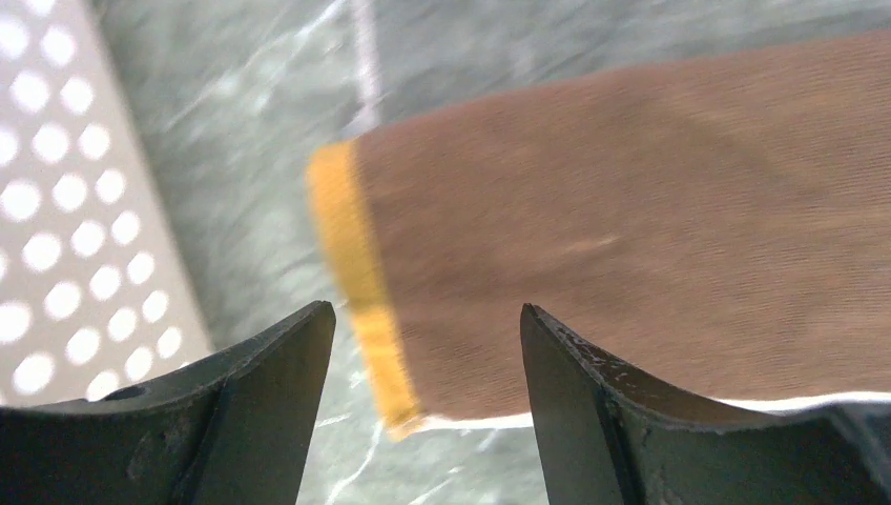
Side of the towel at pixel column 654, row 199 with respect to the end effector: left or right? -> Should be right.
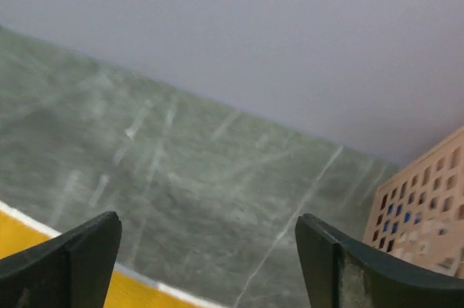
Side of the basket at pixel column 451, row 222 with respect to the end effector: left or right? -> Should be right.
